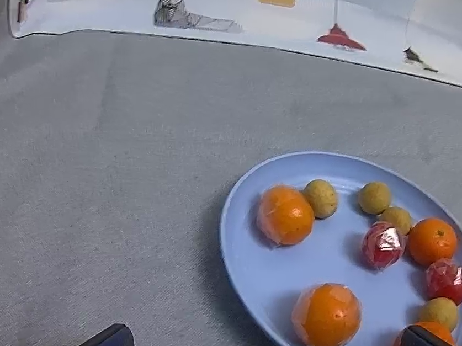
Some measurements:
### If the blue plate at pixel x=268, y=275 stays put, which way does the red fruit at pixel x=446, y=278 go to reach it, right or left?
left

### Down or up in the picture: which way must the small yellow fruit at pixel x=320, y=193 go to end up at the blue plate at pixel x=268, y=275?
down

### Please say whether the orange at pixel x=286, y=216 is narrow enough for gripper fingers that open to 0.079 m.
Yes

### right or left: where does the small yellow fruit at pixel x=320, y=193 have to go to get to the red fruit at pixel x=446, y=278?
right

